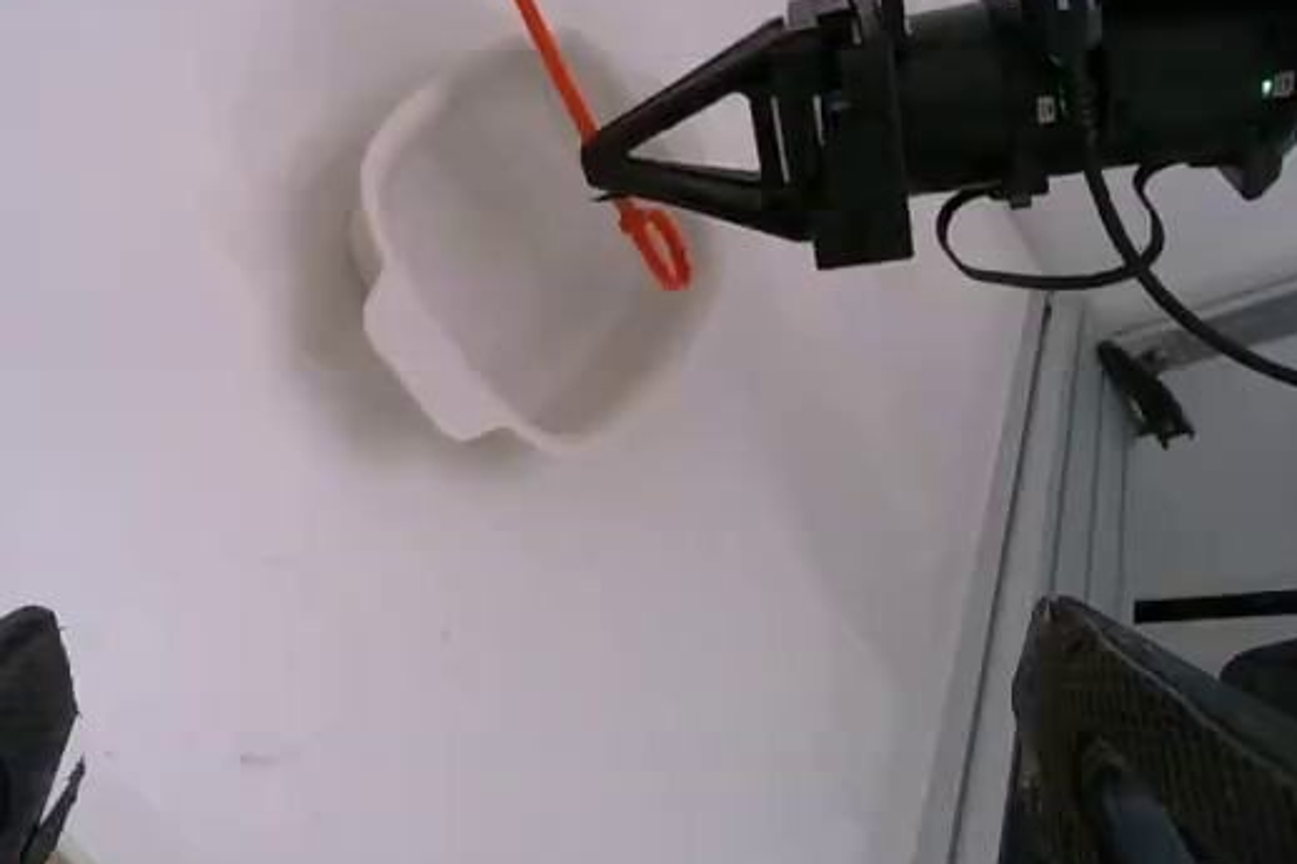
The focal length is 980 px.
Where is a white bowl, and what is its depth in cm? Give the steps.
Pixel: (524, 321)
Opposite edges: (382, 129), (640, 398)
Size in pixels = √((640 − 382)² + (398 − 129)²) = 373 px
Physical size ≈ 14.4 cm
Depth = focal length × physical size / size in pixels = 980 × 14.4 / 373 = 37.8 cm
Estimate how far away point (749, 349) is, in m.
0.521
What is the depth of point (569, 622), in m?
0.368
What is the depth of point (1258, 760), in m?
0.064
